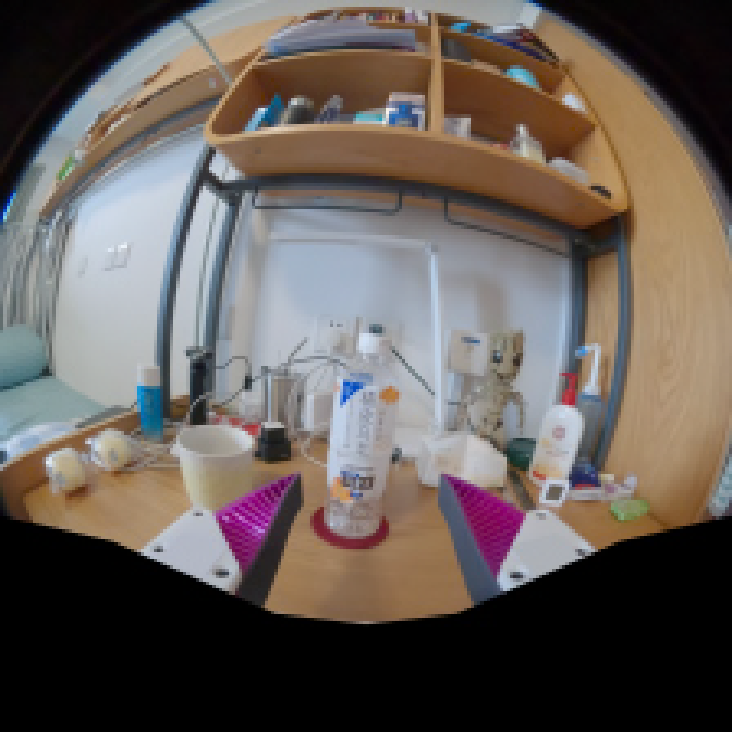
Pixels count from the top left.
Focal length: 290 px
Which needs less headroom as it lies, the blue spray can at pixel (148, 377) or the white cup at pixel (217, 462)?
the white cup
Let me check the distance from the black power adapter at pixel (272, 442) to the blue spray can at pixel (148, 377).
8.7 inches
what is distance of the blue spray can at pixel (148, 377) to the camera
13.1 inches
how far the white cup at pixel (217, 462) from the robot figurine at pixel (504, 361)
16.9 inches
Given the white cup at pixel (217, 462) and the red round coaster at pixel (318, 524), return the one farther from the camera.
the red round coaster
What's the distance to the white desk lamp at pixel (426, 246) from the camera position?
19.4 inches
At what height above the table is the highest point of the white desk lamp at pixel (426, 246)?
15.2 inches
